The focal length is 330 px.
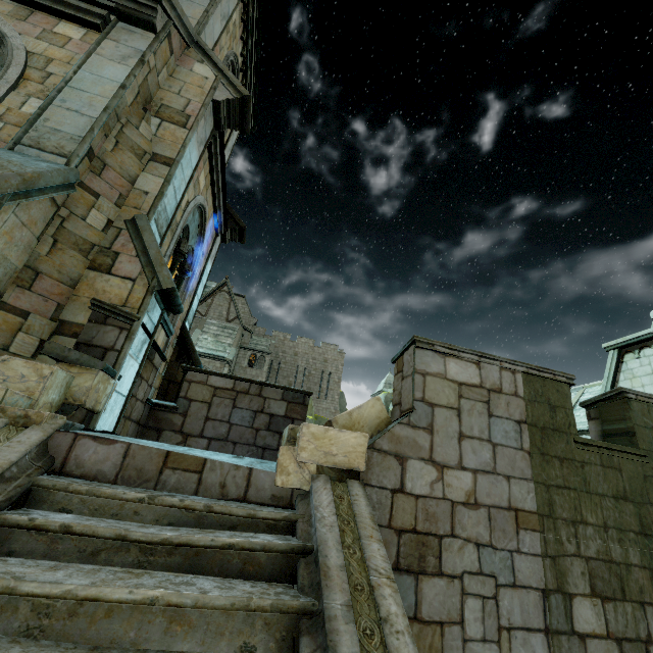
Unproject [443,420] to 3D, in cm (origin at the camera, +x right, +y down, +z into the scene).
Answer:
(133, 108, 373)

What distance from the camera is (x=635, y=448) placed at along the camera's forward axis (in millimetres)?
4266

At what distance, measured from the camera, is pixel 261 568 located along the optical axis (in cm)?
235

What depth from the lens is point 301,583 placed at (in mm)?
2256

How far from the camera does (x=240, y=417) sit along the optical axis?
6.50 m

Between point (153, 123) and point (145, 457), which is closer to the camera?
point (145, 457)

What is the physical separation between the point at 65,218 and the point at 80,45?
130 inches

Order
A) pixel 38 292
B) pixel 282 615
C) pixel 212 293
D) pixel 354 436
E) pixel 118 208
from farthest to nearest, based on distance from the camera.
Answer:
pixel 212 293, pixel 118 208, pixel 38 292, pixel 354 436, pixel 282 615

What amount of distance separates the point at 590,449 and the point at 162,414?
673cm

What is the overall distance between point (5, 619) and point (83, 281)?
4.03 m

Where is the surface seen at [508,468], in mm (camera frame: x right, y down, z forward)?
(2068, 1616, 3707)

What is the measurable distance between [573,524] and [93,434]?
16.6ft

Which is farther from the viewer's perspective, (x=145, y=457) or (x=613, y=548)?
(x=613, y=548)

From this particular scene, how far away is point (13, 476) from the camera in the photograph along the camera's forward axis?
240cm

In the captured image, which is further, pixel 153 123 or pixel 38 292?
pixel 153 123

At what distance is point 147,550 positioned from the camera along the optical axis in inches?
88.7

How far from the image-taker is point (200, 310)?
3769 centimetres

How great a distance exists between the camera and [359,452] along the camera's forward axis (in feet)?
10.8

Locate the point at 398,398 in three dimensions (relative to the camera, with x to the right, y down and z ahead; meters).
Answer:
(0.91, 0.91, 4.14)

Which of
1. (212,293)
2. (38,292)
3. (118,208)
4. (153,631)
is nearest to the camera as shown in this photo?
(153,631)

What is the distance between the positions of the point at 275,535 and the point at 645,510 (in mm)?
4452

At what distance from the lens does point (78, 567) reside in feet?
6.81

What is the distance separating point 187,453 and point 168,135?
5.78 metres
